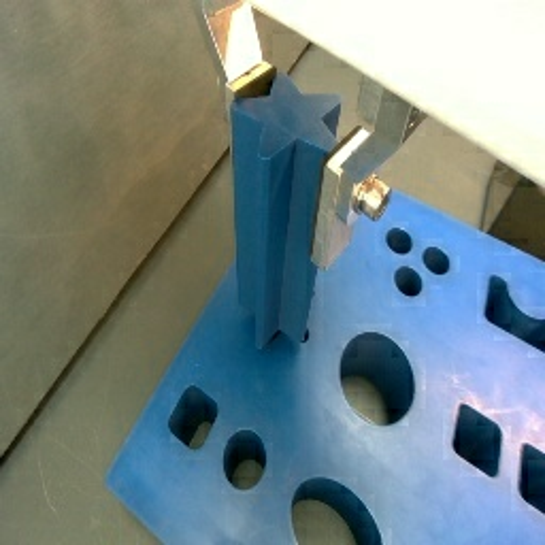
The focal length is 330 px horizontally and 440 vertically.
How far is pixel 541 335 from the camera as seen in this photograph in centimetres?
21.2

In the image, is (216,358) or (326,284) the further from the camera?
(326,284)

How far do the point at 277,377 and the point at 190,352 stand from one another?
52 mm

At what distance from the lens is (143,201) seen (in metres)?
0.278

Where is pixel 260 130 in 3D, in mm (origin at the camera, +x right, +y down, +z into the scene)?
(-2, -38, 119)

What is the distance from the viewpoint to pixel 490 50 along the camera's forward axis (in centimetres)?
6.5

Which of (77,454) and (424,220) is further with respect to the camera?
(424,220)

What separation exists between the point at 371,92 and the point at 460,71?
35 millimetres

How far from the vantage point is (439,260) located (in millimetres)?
232

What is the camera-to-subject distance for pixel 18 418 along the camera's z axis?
0.215 meters

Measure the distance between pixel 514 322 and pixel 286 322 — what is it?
6.20 inches

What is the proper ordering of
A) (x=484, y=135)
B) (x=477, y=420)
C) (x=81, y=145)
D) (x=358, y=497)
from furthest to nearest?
(x=81, y=145), (x=477, y=420), (x=358, y=497), (x=484, y=135)

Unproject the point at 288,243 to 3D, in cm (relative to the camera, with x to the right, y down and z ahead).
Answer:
(0.9, -1.0, 14.0)

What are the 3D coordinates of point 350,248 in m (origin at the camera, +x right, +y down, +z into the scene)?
(0.058, -0.014, 0.229)

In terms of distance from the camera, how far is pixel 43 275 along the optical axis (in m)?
0.223

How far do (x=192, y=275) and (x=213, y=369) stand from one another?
0.337 feet

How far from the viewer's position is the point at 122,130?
25.5 cm

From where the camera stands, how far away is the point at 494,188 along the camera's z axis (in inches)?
13.19

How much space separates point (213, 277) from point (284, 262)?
14.0 centimetres

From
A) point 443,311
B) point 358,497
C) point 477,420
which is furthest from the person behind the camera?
point 443,311

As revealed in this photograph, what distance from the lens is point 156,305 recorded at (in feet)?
0.874

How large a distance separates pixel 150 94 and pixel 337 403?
0.227 metres

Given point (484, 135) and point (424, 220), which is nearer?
point (484, 135)
